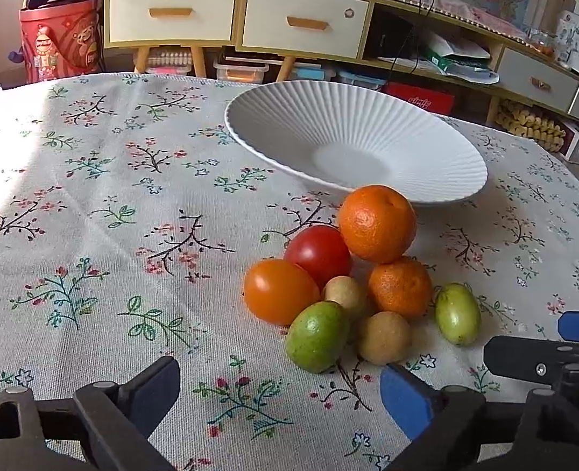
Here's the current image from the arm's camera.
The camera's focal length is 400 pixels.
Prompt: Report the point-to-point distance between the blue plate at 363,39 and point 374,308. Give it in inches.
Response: I'd need a view that shows the blue plate, and this one doesn't.

Prompt: Locate the white ribbed plate with one point.
Response: 355,150

Prompt: What's the z-distance of point 539,75 from the camera? Give it in inches.
Response: 49.5 in

Prompt: closer to camera: point 548,37 or the orange tomato at 280,290?
Response: the orange tomato at 280,290

Prompt: Verify: the red tomato at 318,255 has smaller depth from the camera than point 383,47. Return a boolean.
Response: true

